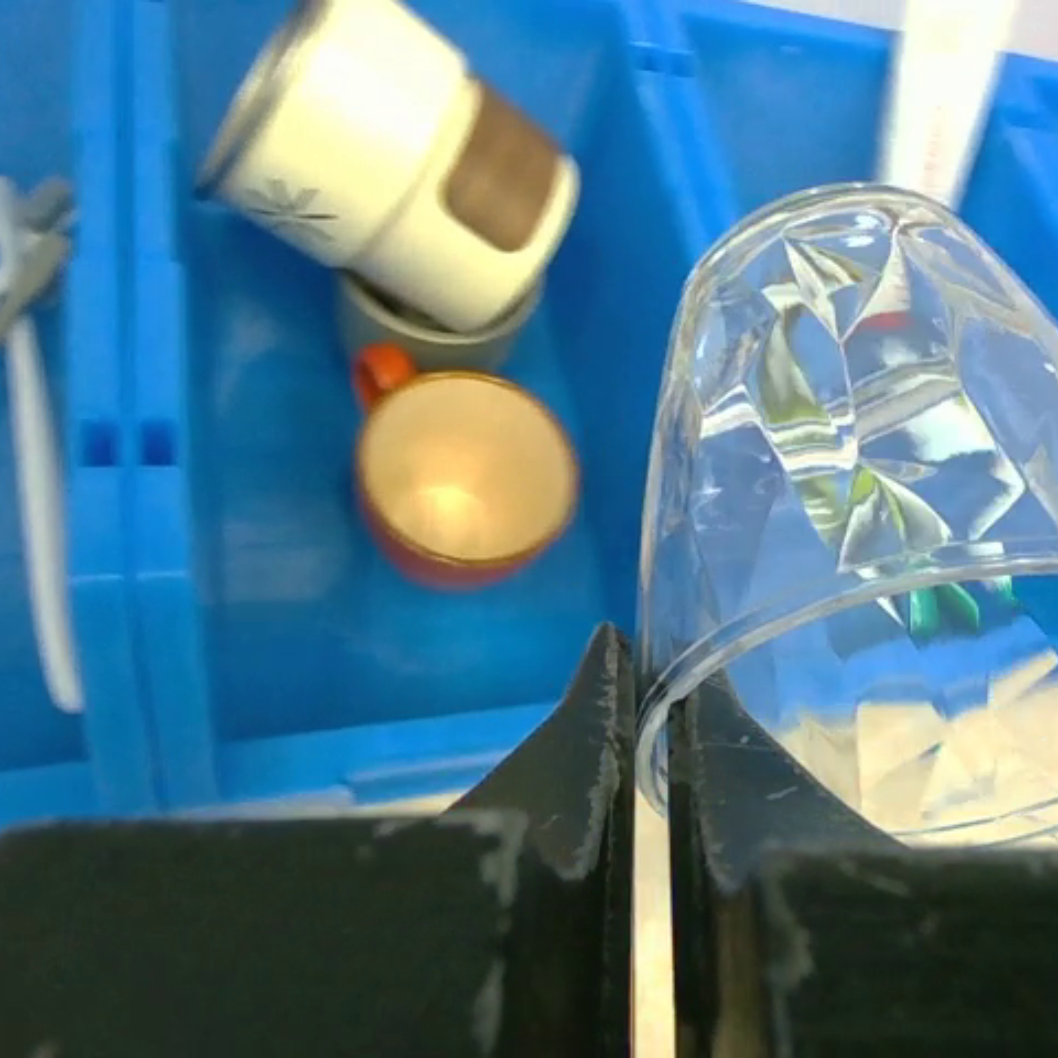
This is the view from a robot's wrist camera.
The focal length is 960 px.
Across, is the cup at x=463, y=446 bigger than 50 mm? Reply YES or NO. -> YES
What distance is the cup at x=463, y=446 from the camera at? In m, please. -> 0.279
